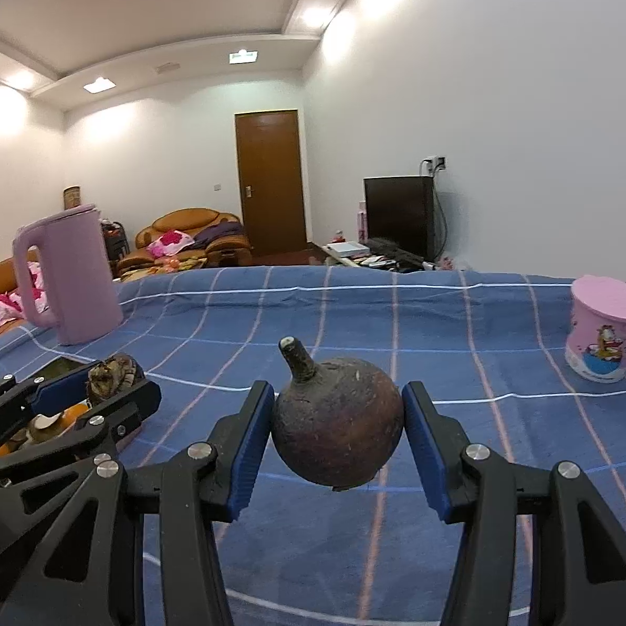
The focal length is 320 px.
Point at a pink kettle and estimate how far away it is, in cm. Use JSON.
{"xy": [85, 309], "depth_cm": 40.5}
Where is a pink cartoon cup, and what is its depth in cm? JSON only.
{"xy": [610, 314], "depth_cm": 21.6}
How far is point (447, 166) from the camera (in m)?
1.498
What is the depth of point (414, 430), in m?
0.096
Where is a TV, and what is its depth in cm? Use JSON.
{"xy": [400, 202], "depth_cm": 174.1}
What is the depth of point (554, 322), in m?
0.330
